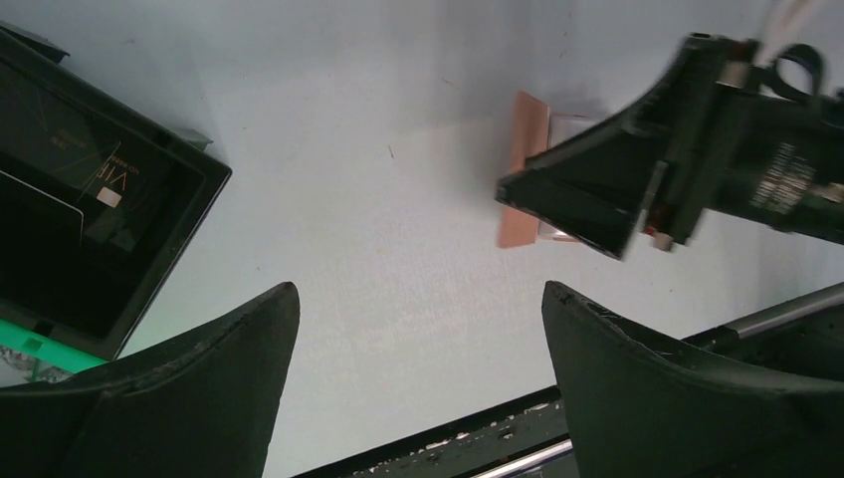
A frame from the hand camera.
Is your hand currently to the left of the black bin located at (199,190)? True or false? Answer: False.
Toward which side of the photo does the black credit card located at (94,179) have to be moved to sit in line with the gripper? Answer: right
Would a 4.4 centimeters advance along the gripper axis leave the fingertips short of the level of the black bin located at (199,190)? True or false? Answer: True.
